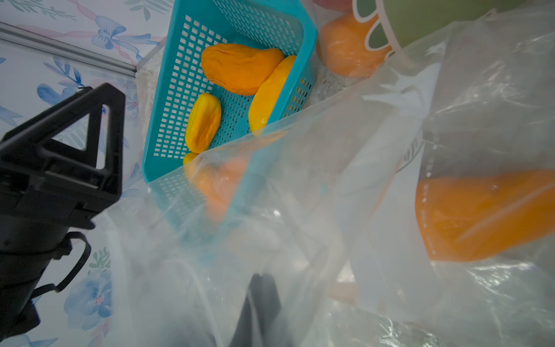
From the viewpoint of this photo, the spot at pixel (252, 41) is 341 millimetres away.
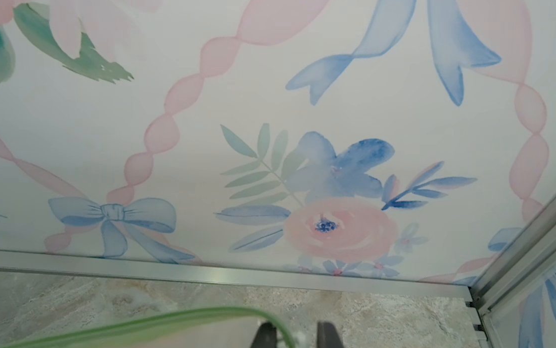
From the viewpoint of this photo, the spot at pixel (12, 100) is 320 millimetres away.
